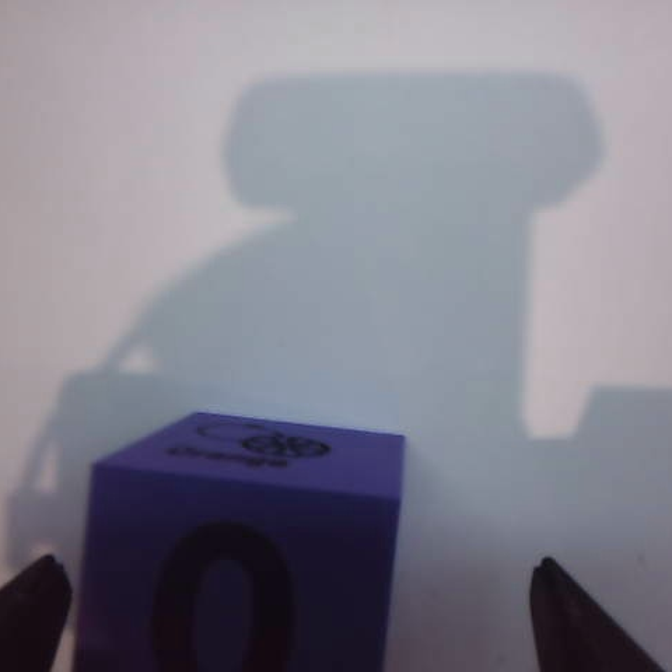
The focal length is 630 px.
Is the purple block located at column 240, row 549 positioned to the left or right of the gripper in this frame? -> Left for the purple block located at column 240, row 549.
